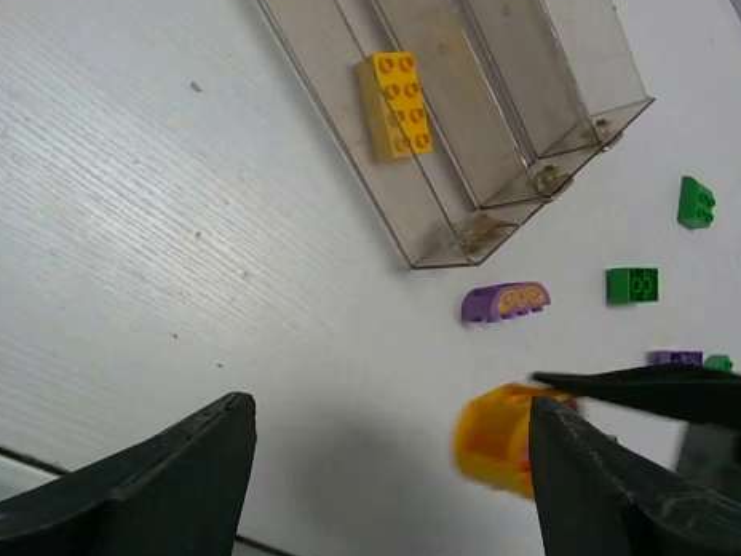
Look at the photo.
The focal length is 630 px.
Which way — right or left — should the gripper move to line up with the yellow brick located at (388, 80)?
left
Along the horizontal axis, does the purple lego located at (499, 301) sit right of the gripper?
Yes
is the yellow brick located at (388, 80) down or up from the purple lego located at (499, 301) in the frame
up
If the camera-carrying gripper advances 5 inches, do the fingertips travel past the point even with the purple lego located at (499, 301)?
No
